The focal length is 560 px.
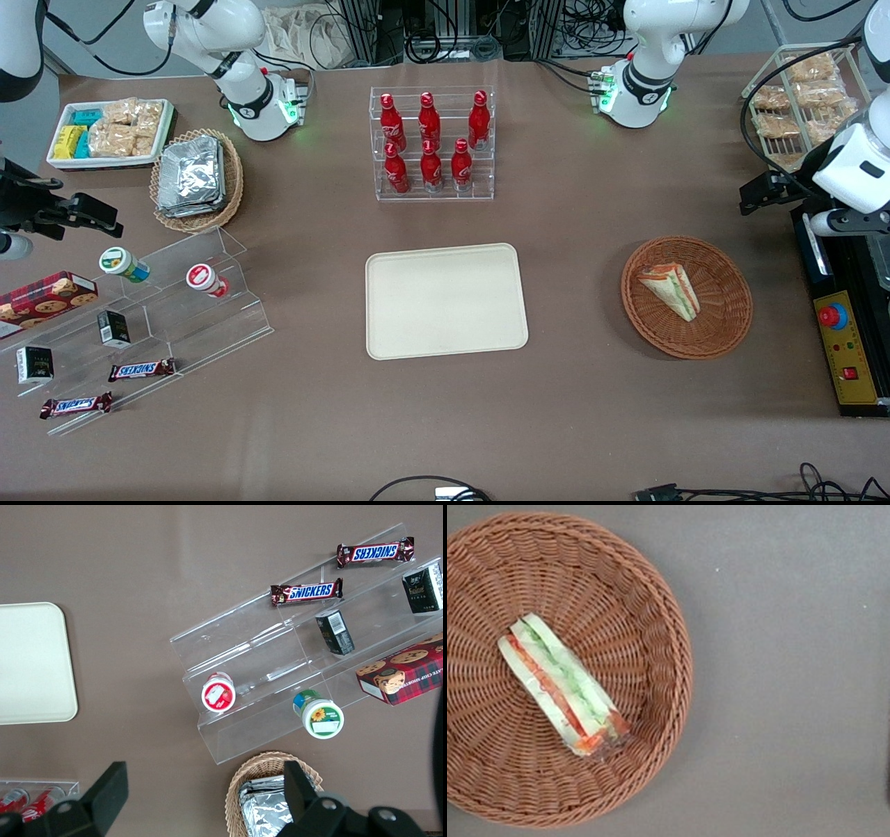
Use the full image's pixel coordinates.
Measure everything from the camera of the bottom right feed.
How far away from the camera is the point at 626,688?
0.562 meters

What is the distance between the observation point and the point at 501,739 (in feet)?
1.811

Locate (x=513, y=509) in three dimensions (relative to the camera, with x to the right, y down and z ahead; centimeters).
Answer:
(-14.9, -15.4, 54.4)

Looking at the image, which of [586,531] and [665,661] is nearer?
[586,531]

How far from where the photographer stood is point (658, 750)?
0.530 metres

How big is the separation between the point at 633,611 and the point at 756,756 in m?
0.201

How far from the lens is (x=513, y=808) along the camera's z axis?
0.531 m

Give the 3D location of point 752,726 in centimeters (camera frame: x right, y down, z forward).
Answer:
(8.5, 5.9, 59.9)

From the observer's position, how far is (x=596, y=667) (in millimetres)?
553

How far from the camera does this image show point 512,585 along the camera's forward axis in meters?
0.537

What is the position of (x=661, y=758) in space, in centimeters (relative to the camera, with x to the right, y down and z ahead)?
(-0.7, 8.3, 53.1)

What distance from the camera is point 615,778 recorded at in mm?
544

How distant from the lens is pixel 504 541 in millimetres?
509

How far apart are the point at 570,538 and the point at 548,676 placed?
12.6 centimetres

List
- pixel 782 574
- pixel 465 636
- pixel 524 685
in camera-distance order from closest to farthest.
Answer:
pixel 524 685, pixel 465 636, pixel 782 574

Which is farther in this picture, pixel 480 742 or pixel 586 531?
pixel 480 742

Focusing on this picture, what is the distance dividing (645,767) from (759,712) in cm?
14.1

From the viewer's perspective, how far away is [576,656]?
0.510 meters

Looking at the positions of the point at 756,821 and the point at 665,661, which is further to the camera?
the point at 756,821

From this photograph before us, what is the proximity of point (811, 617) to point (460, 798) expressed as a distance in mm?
391

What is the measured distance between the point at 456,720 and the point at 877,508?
459 mm

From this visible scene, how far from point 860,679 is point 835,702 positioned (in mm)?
33

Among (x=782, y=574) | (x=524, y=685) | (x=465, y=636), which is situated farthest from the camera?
(x=782, y=574)
